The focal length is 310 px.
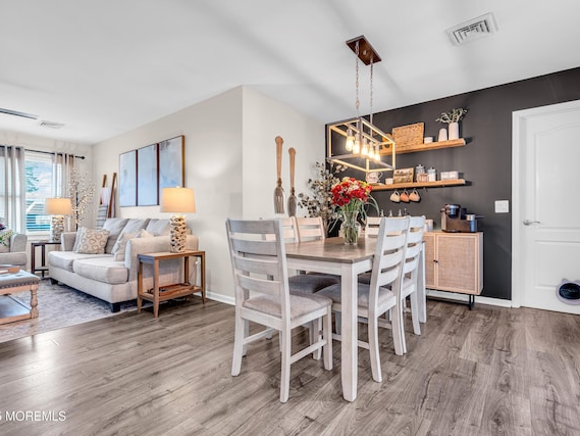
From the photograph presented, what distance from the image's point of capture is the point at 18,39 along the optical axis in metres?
2.59

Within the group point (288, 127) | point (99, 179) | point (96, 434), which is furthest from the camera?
point (99, 179)

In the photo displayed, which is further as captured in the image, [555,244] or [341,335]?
[555,244]

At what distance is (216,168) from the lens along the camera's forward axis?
3.83m

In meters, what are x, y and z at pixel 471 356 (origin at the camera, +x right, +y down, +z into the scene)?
(1.29, 0.98, 2.20)

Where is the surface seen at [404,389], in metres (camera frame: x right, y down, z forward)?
(0.66, 0.99, 1.80)

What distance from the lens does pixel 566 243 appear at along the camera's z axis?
324 centimetres

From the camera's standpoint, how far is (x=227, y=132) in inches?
145

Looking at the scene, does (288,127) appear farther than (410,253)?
Yes

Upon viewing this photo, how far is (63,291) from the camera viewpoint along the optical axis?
4122 millimetres

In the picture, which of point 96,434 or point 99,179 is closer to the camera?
point 96,434

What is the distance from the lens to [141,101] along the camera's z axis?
398 cm

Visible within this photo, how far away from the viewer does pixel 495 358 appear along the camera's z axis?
2166mm

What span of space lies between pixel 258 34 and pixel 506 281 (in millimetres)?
3580

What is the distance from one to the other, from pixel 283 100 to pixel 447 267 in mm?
2799

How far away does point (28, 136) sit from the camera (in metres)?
5.46

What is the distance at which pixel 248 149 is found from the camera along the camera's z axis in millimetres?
3583

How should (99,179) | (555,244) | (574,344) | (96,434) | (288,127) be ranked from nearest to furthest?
(96,434) → (574,344) → (555,244) → (288,127) → (99,179)

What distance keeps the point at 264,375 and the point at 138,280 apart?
2.04 meters

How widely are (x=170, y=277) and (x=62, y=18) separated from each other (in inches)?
101

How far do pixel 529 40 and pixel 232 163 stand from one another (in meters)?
3.00

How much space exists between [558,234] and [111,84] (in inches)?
201

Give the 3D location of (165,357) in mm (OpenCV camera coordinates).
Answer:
(-882, 990, 2205)
